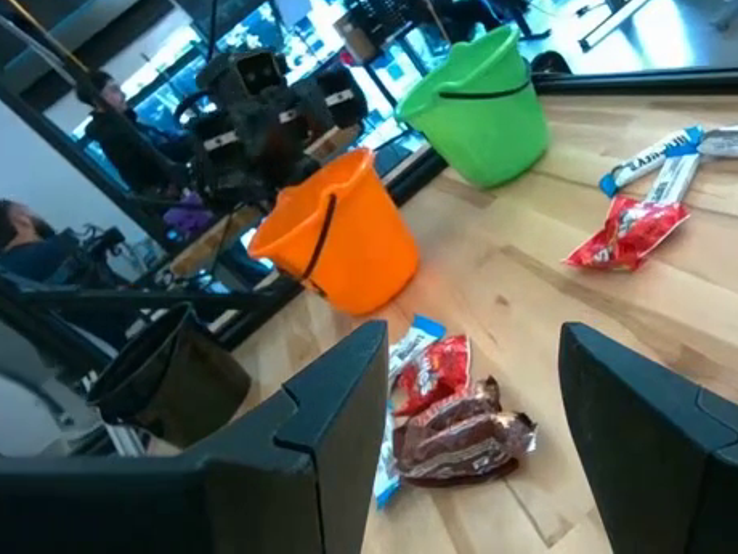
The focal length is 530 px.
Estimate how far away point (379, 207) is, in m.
0.524
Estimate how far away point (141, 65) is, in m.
3.381
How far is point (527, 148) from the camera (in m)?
0.577
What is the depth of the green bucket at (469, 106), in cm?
56.1
